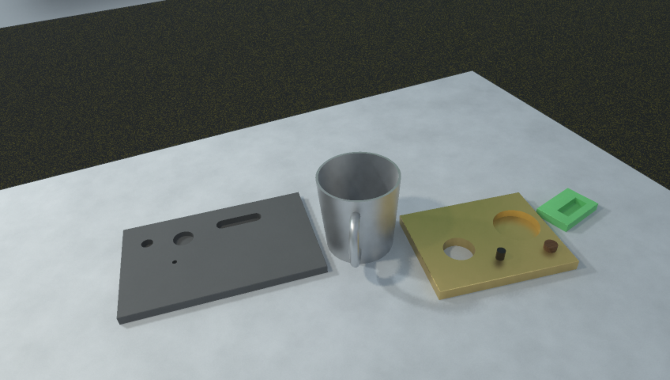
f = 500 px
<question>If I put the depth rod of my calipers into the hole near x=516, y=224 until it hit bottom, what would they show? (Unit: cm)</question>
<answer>approximately 0.9 cm</answer>
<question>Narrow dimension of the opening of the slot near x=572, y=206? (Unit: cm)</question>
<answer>approximately 1.5 cm</answer>
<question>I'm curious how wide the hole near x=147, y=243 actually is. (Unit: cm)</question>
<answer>approximately 1.4 cm</answer>
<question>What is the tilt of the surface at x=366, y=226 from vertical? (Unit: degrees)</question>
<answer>approximately 4 degrees</answer>
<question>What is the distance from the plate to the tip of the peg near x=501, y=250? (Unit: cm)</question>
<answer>approximately 1.1 cm</answer>
